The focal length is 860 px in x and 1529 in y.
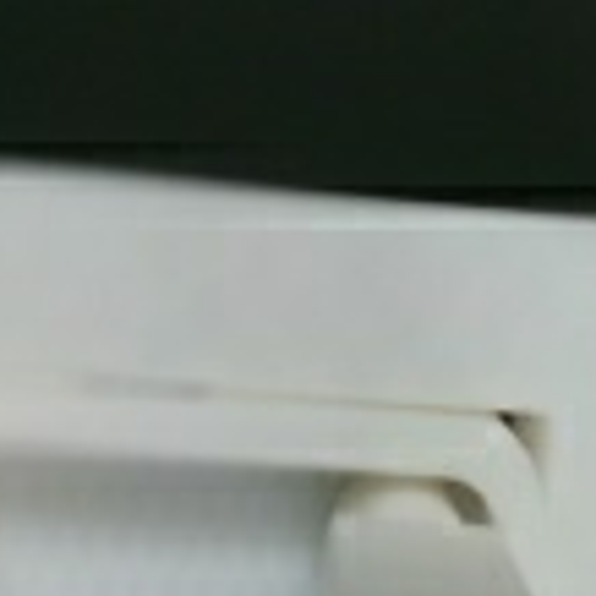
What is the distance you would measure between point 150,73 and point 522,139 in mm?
78

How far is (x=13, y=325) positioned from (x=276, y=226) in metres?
0.046

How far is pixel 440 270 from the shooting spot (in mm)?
159

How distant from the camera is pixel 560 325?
15.9 centimetres

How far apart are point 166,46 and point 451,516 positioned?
79mm

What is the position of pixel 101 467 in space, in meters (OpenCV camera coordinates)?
(-0.040, 0.020, 0.185)

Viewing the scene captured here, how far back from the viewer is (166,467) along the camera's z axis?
0.608 feet

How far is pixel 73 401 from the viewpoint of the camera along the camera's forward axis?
0.522 ft

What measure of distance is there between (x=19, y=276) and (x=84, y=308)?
11mm

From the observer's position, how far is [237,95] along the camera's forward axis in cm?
18.4

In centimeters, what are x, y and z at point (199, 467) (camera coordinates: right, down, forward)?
(-2.1, 2.0, 18.5)

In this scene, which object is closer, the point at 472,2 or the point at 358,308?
the point at 358,308

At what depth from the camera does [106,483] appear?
18.6cm

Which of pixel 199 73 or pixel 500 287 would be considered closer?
pixel 500 287

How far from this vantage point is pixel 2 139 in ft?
0.607

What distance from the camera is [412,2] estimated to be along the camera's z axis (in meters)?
0.183

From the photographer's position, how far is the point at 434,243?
0.520 ft

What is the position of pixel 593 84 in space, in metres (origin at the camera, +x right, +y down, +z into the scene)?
(0.064, -0.026, 0.183)

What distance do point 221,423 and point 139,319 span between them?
18mm

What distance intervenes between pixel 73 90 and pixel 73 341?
0.125 ft
